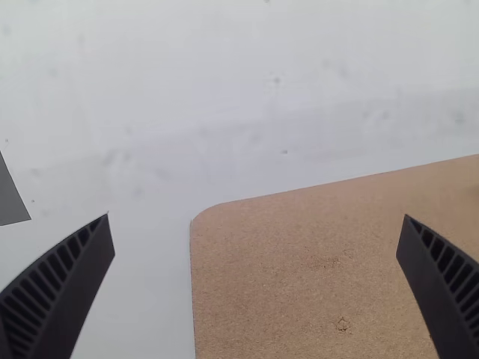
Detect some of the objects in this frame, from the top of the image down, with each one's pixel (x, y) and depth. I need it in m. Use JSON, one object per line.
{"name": "dark gray flat panel", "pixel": [13, 209], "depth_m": 0.785}
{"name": "brown fiberboard sheet", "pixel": [314, 272], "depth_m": 0.359}

